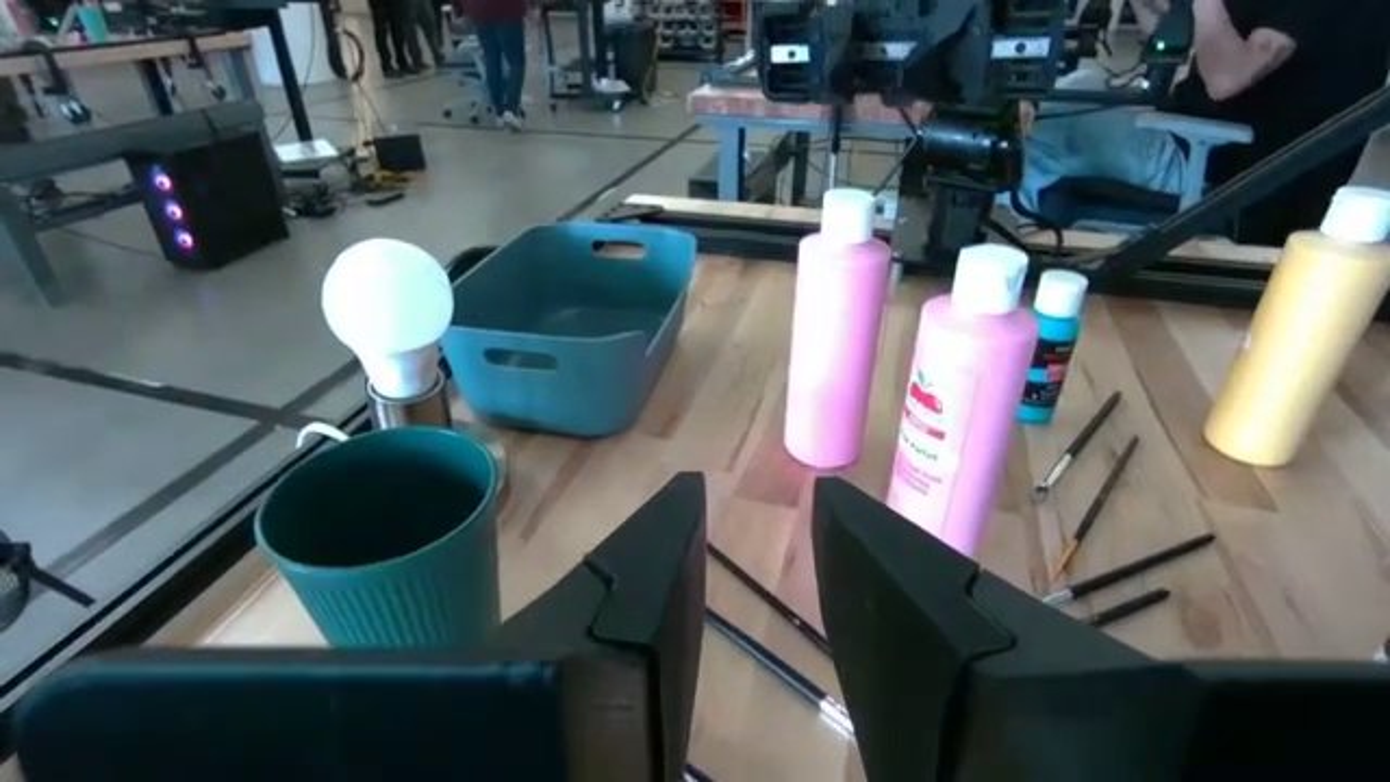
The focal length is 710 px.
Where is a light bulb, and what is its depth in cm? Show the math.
Position in the image: (387, 292)
Endpoints: (350, 248), (435, 367)
Size in the image = √((435 - 350)² + (367 - 248)²) = 146 px
Real size ≈ 6.8 cm
Depth = focal length × real size / size in the image = 710 × 6.8 / 146 = 33.1 cm
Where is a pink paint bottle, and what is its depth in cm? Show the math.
Position in the image: (978, 335)
Endpoints: (908, 381), (1016, 408)
Size in the image = √((1016 - 908)² + (408 - 381)²) = 111 px
Real size ≈ 4.7 cm
Depth = focal length × real size / size in the image = 710 × 4.7 / 111 = 30.1 cm
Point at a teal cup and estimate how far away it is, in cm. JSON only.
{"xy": [378, 513], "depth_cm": 28.9}
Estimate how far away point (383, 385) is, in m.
0.345
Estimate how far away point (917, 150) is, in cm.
65.2
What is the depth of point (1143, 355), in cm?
55.4
